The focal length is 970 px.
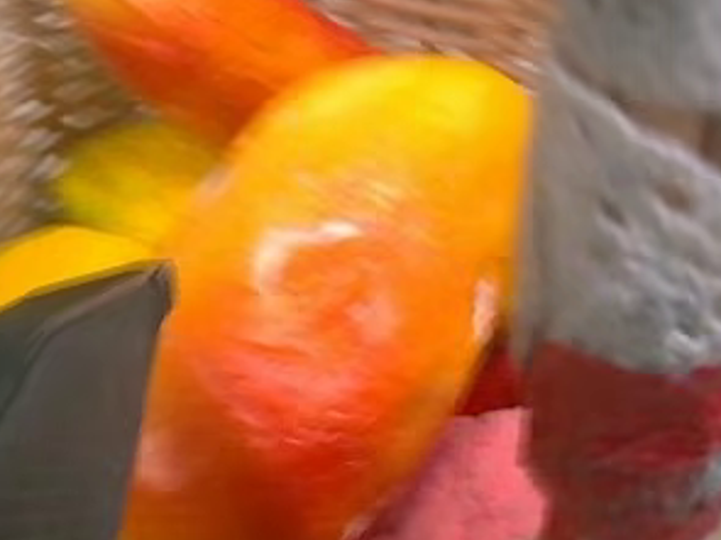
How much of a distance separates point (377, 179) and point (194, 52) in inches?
2.73

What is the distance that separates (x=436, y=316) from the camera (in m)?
0.160

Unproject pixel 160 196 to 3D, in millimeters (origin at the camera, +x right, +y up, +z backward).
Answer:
(-48, 18, -236)

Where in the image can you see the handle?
[663, 72]

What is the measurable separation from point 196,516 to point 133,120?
0.128 m

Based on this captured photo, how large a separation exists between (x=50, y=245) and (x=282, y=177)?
6.4cm

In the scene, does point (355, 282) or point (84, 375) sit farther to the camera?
point (355, 282)

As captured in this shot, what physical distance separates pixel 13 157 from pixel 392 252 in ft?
0.406

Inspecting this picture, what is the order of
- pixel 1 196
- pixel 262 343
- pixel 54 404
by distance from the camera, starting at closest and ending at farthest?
pixel 54 404
pixel 262 343
pixel 1 196

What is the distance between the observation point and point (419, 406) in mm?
156

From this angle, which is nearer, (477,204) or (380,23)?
(477,204)

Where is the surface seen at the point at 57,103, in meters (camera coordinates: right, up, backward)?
(-0.075, 0.042, -0.246)

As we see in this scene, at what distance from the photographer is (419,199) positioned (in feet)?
0.543

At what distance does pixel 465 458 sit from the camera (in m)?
0.173

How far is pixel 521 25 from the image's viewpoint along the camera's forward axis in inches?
9.79

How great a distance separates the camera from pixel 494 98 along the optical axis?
0.605 feet

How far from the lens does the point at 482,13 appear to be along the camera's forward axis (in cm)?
25.1

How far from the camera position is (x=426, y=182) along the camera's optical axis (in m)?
0.167

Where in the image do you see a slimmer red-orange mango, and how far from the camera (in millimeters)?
(189, 25), 210 millimeters
